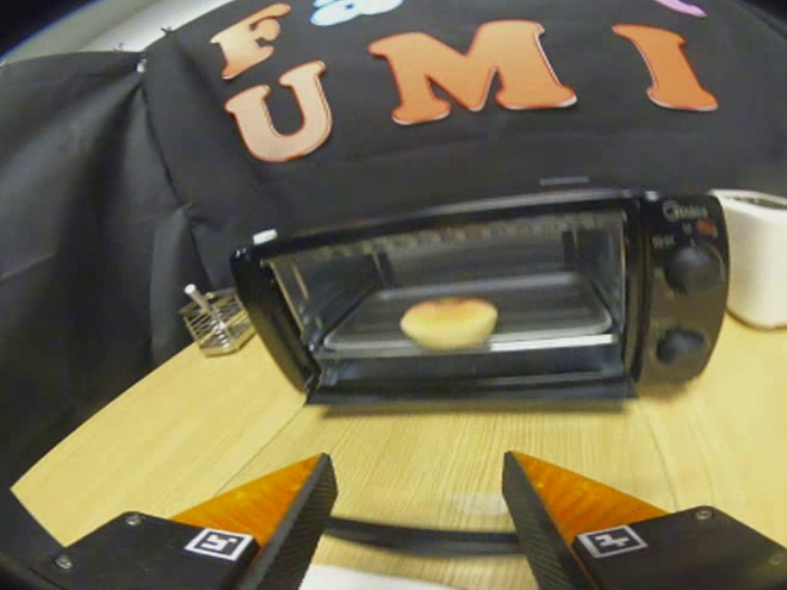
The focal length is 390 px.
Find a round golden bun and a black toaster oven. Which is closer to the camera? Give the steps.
Round golden bun: at (450, 321), depth ≈ 27.5 cm
Black toaster oven: at (483, 287), depth ≈ 41.8 cm
Comparison: 27.5 < 41.8
Closer: round golden bun
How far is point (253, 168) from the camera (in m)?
0.826
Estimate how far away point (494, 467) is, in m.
0.236
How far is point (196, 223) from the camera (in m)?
0.919
